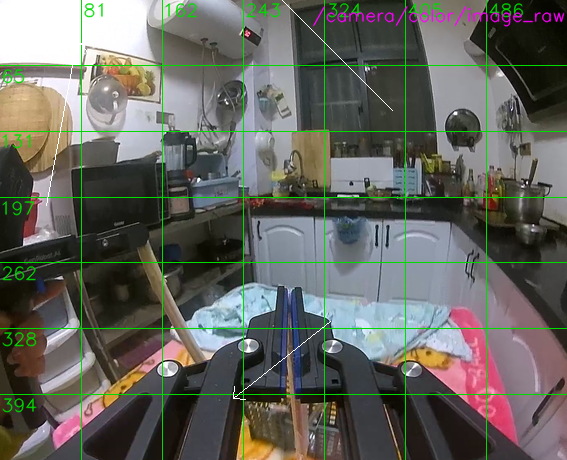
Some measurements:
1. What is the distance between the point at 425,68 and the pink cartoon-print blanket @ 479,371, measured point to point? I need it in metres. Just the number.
2.12
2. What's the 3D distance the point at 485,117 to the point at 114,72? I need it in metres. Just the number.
2.49
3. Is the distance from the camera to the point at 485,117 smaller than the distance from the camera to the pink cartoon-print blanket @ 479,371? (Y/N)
N
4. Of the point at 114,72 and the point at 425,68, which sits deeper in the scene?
point at 425,68
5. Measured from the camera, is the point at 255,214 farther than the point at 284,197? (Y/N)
N
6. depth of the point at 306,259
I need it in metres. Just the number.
1.63
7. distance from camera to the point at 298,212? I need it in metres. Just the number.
1.58
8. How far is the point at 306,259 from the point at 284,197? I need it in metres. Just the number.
0.64
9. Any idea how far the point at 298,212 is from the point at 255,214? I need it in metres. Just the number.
0.30
